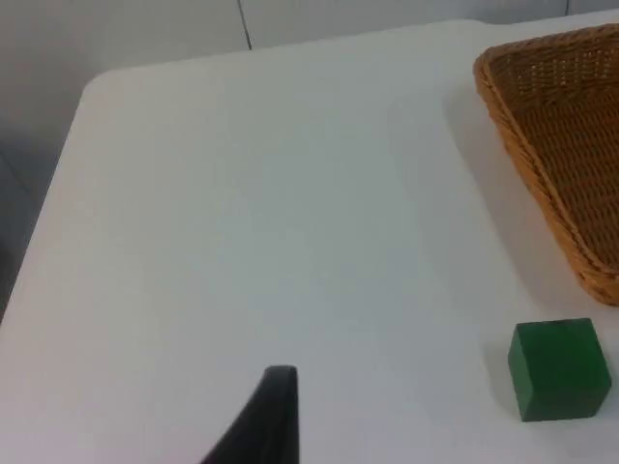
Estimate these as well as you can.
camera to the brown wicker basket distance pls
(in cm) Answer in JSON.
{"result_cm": 59.3}
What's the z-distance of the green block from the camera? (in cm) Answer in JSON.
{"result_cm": 37.5}
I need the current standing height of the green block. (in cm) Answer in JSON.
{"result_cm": 5.0}
